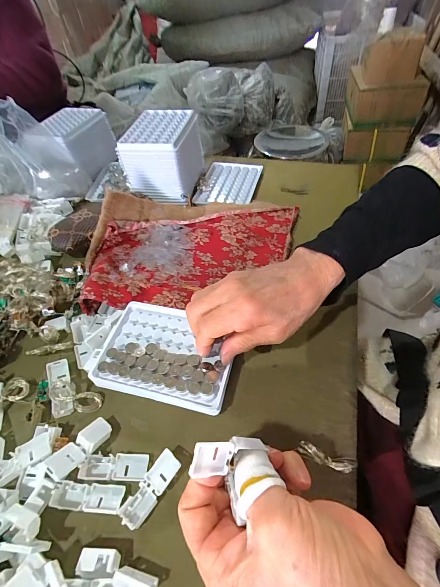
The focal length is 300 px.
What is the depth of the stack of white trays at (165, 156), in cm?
48.7
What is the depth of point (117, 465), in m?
0.247
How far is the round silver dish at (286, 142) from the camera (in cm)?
114.3
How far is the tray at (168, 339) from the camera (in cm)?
30.2
